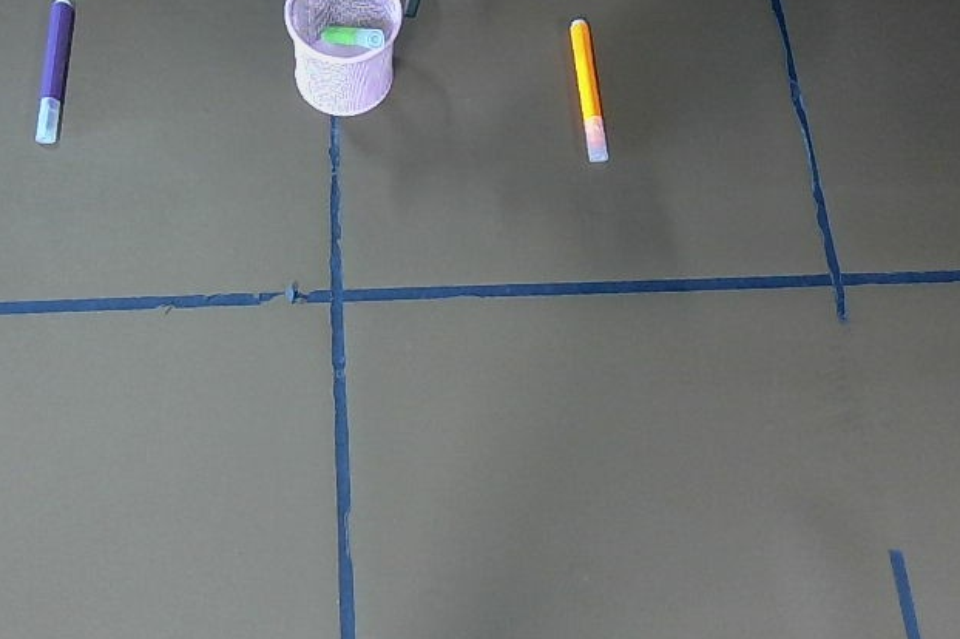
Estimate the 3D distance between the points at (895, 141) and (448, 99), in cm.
38.7
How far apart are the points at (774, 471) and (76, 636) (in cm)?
51.1
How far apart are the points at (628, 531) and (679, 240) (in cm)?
23.4
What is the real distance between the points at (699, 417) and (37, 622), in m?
0.498
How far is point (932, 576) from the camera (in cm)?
76.6
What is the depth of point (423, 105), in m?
0.906
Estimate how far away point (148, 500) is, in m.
0.768
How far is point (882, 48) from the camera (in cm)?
95.6
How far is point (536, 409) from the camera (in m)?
0.807
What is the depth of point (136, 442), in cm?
78.3
